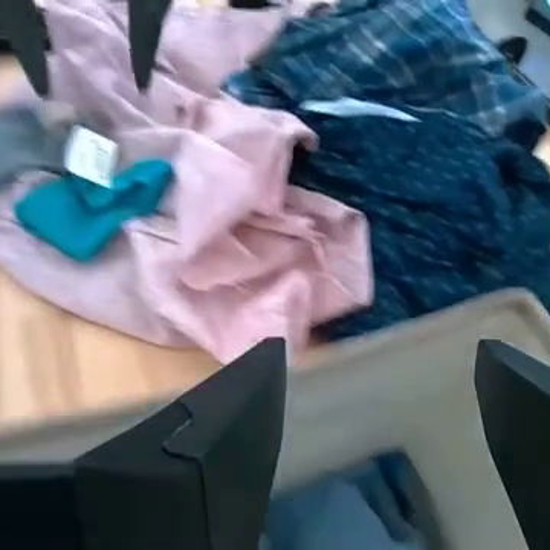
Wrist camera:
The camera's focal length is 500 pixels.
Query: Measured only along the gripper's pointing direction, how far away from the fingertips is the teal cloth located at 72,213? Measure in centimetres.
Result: Close to 28.3 cm.
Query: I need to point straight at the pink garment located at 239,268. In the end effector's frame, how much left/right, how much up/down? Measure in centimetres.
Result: Go 8.5 cm left and 6.6 cm down.
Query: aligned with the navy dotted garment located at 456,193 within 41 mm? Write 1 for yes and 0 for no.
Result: 0
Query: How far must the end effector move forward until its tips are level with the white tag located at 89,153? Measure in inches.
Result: 12.3 in along the approach axis.
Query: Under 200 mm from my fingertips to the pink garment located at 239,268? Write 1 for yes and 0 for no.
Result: 0
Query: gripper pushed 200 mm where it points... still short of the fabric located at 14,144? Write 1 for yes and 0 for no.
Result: 1
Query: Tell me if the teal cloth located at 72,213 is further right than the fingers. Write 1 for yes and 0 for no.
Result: 0
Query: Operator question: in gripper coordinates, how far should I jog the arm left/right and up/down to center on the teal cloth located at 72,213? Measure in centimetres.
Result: Move the gripper 22.1 cm left and 3.5 cm down.
